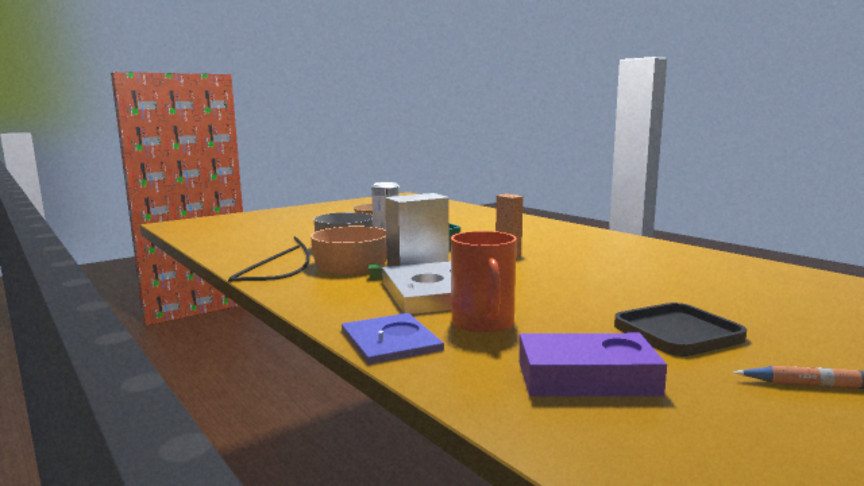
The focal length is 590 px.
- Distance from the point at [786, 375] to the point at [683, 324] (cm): 17 cm
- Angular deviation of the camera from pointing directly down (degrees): 77°
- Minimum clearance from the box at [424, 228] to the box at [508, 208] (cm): 13 cm
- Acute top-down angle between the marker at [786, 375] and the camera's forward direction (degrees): 81°
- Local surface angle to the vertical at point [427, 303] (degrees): 1°
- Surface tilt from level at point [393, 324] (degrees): 8°
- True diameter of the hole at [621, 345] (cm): 4 cm
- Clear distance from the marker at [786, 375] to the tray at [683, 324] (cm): 6 cm
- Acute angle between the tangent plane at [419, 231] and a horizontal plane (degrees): 90°
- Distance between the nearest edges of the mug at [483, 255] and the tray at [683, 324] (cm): 13 cm
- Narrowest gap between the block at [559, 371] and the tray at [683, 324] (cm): 5 cm
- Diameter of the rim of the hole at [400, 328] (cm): 5 cm
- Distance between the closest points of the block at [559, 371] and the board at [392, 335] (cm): 9 cm
